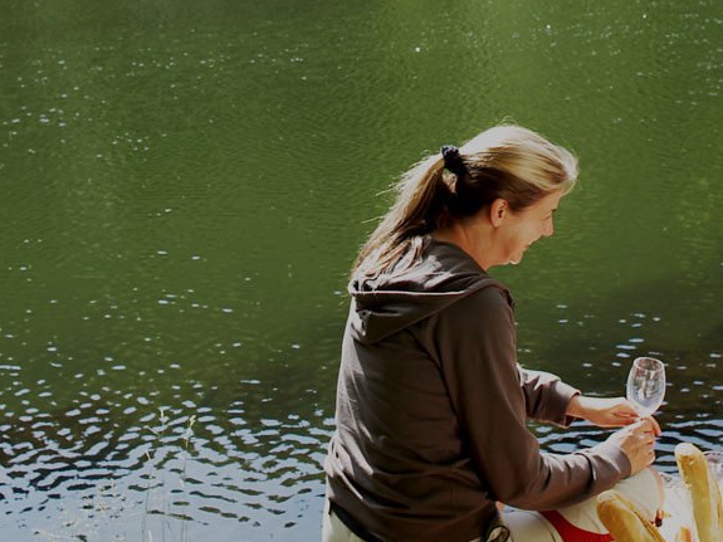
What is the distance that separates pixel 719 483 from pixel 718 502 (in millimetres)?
1110

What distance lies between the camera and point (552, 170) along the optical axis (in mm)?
4470

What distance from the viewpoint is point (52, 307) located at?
1167 cm

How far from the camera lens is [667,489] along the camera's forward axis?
578cm

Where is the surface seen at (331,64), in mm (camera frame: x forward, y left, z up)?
(22036, 417, 3096)

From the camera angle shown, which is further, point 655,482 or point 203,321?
point 203,321

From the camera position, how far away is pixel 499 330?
14.0 ft

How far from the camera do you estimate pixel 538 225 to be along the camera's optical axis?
4587 mm

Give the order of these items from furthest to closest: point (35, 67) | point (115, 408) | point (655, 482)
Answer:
point (35, 67)
point (115, 408)
point (655, 482)

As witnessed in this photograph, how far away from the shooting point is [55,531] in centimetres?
779

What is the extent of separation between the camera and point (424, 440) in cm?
440

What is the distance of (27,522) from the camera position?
26.1 feet

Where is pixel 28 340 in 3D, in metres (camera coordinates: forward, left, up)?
(10.90, 2.43, -0.52)

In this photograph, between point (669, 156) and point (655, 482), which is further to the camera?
point (669, 156)

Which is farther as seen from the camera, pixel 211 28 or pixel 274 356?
pixel 211 28

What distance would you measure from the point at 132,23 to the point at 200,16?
131 centimetres

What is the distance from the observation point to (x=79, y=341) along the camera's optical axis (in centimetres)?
1076

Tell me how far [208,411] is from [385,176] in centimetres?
603

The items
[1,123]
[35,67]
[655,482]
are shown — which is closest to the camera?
[655,482]

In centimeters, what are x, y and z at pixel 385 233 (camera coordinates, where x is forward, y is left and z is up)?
(459, -8, 12)

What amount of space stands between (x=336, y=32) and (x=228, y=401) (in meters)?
16.7

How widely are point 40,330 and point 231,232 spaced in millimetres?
2676

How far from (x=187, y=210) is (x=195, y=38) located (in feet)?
40.9
